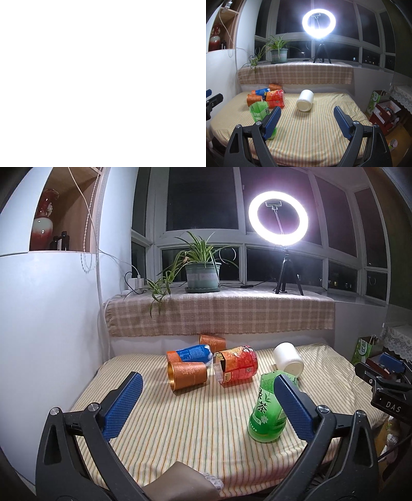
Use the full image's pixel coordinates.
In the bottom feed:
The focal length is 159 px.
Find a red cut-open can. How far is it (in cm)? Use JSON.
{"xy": [237, 367], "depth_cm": 35.3}
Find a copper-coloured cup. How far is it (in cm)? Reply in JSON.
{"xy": [186, 375], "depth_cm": 34.2}
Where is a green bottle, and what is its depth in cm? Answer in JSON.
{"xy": [268, 414], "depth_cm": 19.2}
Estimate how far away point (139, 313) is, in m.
0.511
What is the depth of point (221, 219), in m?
1.054
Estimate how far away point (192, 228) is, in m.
1.079
